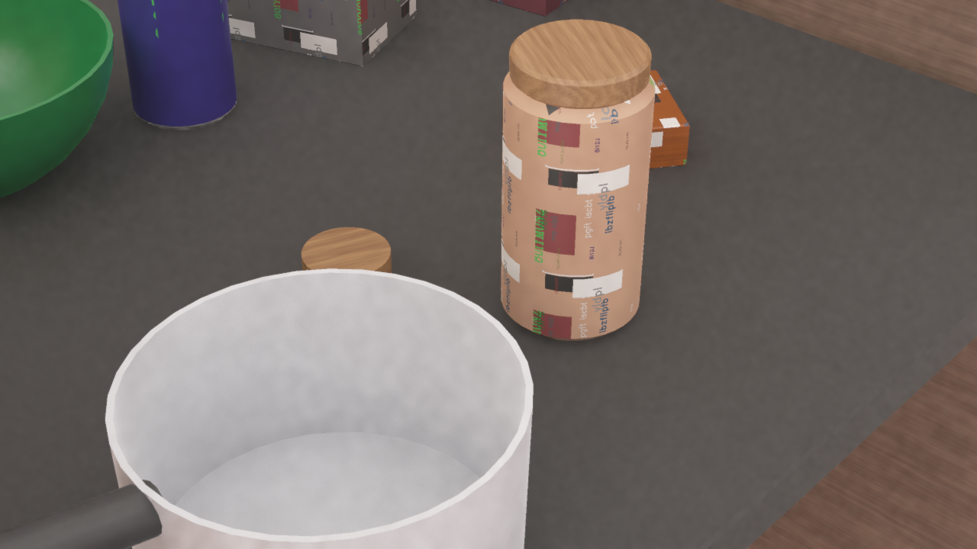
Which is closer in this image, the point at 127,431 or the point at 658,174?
the point at 127,431

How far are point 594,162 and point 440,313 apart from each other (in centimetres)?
11.3

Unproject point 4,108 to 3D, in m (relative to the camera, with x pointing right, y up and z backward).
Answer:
(-0.305, 0.105, -0.983)

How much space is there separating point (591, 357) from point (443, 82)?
30.6 cm

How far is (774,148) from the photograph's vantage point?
967mm

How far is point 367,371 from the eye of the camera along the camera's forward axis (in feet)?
2.362

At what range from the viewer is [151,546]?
594mm

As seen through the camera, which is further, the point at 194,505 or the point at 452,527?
the point at 194,505

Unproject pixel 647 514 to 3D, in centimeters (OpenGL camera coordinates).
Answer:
(7.2, -10.8, -70.2)

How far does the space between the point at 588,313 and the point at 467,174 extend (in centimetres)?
18.2

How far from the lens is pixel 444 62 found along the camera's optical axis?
1059 mm

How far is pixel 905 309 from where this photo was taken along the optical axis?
829 millimetres

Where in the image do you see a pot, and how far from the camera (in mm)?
(313,425), 736 mm

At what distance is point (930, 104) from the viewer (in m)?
1.013

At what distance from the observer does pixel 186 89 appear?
96.2 centimetres

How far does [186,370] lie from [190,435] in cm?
3.4

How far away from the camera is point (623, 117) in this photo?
0.729 metres

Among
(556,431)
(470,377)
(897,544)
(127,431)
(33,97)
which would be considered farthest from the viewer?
(897,544)
